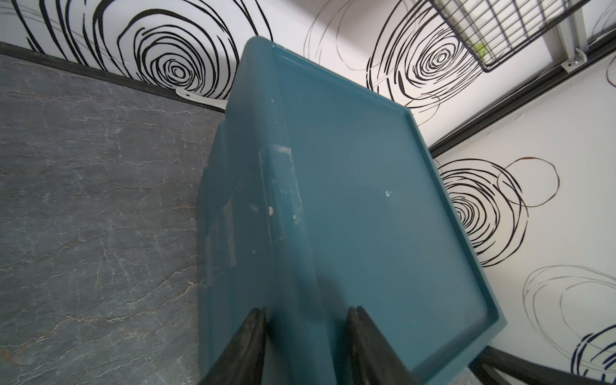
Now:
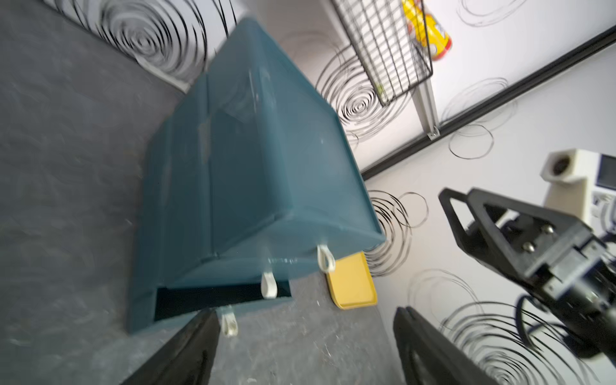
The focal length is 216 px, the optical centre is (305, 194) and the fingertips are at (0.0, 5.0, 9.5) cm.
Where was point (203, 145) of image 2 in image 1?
[228, 236]
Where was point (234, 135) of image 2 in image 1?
[251, 255]
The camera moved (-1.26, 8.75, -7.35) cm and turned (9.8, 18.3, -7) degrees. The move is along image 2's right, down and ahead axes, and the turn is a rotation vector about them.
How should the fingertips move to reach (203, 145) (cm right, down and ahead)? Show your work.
Match in image 1: (228, 236)
Lens distortion: small
With the camera's turn undone = (228, 236) rotated by (-9.8, -18.3, 7) degrees = (121, 272)
Shift in y = 272 − 145 = 127 px
Pixels from centre = 272 − 194 = 78 px
Depth = (focal length × move down − pixels from centre × move ahead) / shift = (216 × 8.75 − 78 × (-7.35)) / 127 = (1890 − (-573.3)) / 127 = 2463.3 / 127 = 19.4 cm
Right of the camera ≈ -9.2 cm
Down from the camera ≈ -4.2 cm
Offset = (right, down, depth) − fingertips = (-9.2, -4.2, 19.4) − (0.0, 5.0, 9.5) = (-9.2, -9.2, 9.9) cm
Would closing now pinch that exact spot? no
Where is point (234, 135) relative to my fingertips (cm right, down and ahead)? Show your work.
Match in image 1: (251, 255)
Lens distortion: small
With the camera's turn undone = (251, 255) rotated by (-9.8, -18.3, 7) degrees = (149, 298)
Shift in y = 298 − 135 = 163 px
Pixels from centre = 298 − 194 = 104 px
Depth = (focal length × move down − pixels from centre × move ahead) / shift = (216 × 8.75 − 104 × (-7.35)) / 163 = (1890 − (-764.4)) / 163 = 2654.4 / 163 = 16.3 cm
Right of the camera ≈ -5.4 cm
Down from the camera ≈ -4.2 cm
Offset = (right, down, depth) − fingertips = (-5.4, -4.2, 16.3) − (0.0, 5.0, 9.5) = (-5.4, -9.2, 6.8) cm
Would closing now pinch that exact spot? no
